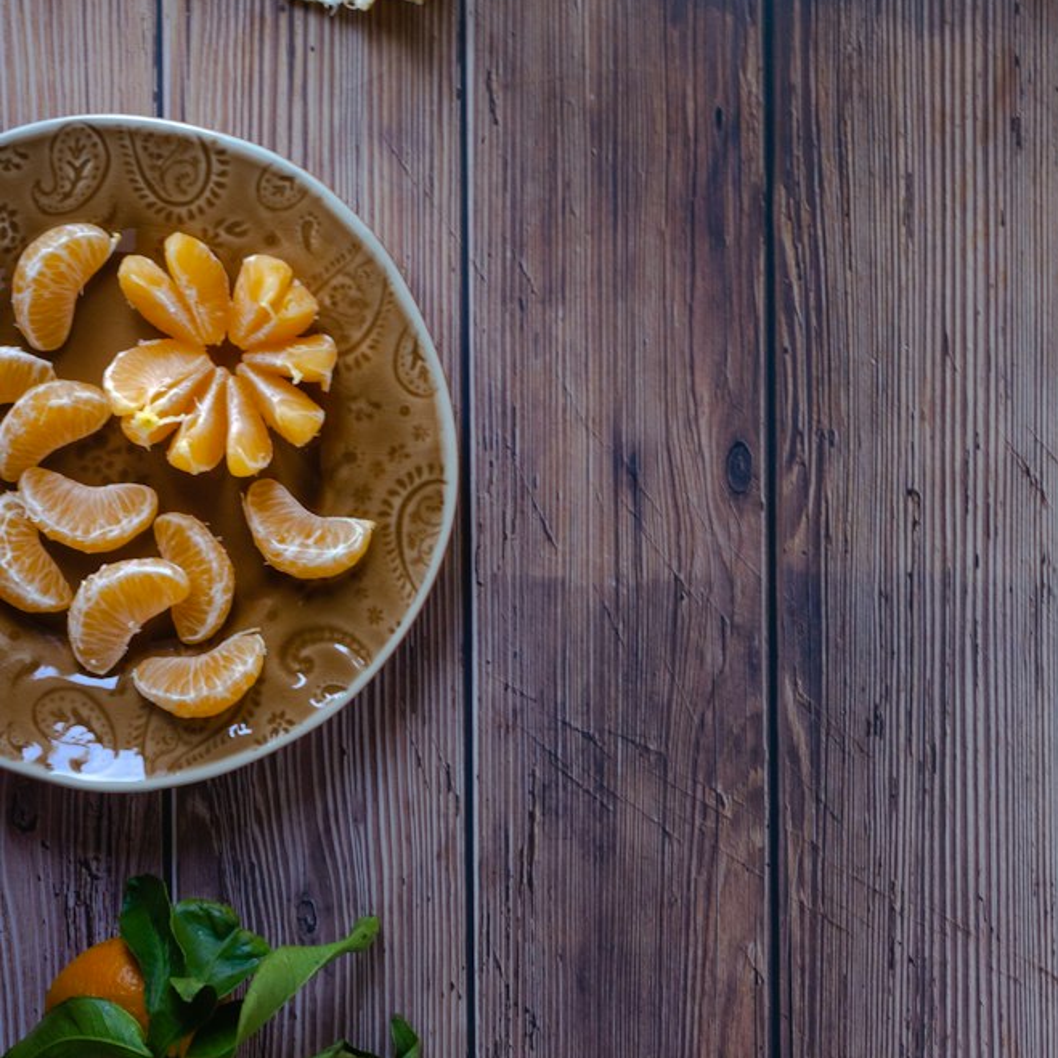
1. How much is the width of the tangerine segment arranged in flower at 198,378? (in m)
0.065 metres.
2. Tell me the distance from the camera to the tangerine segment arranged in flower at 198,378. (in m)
0.700 metres.
